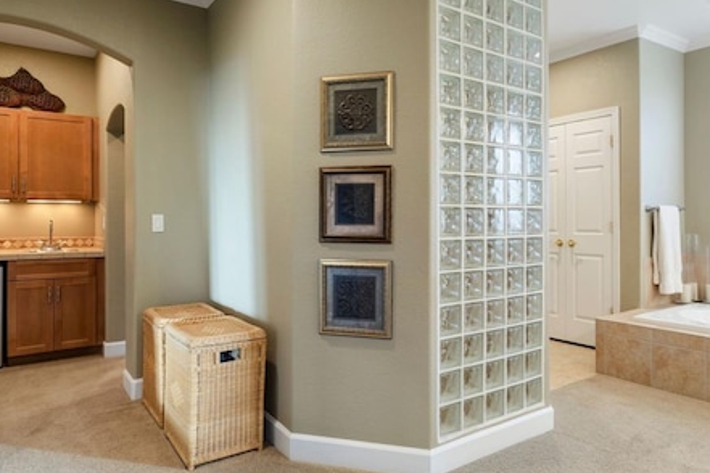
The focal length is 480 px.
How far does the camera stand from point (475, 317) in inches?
92.4

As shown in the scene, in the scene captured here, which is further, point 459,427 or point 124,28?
point 124,28

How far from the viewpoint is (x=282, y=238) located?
2430 mm

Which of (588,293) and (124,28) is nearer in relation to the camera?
(124,28)

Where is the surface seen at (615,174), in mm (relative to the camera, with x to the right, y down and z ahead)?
(2257, -536, 3976)

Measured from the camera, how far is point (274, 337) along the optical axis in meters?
2.54

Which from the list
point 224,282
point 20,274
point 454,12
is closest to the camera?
point 454,12

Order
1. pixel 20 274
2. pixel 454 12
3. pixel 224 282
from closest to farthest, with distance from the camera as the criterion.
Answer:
pixel 454 12, pixel 224 282, pixel 20 274

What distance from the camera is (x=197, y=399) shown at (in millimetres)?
2328

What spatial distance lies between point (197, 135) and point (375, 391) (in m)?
2.17

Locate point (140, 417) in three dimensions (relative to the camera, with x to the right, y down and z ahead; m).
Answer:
(-1.27, 1.09, 3.00)

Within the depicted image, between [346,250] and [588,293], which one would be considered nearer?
[346,250]

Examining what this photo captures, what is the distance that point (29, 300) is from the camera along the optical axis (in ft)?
13.6

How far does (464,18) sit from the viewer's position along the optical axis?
2274 mm

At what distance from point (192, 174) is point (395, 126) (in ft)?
5.80

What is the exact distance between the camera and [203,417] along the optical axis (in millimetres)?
2355

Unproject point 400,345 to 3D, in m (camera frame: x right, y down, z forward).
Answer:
(0.22, 0.50, 2.23)

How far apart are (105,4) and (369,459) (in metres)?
3.11

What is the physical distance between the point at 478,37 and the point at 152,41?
2.17m

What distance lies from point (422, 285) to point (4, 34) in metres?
4.32

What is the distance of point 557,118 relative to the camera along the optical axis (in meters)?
4.44

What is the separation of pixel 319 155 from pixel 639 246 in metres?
3.00

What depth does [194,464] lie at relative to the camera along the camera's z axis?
2.33m
